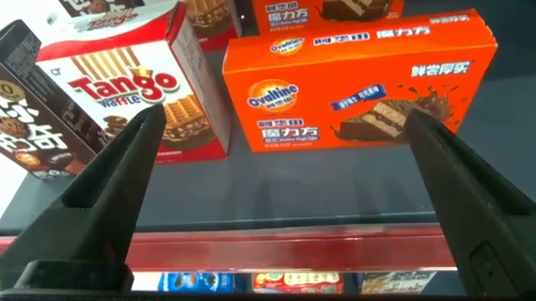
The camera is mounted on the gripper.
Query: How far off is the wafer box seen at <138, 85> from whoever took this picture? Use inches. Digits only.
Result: 8.5
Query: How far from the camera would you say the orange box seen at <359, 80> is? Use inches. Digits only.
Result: 8.2
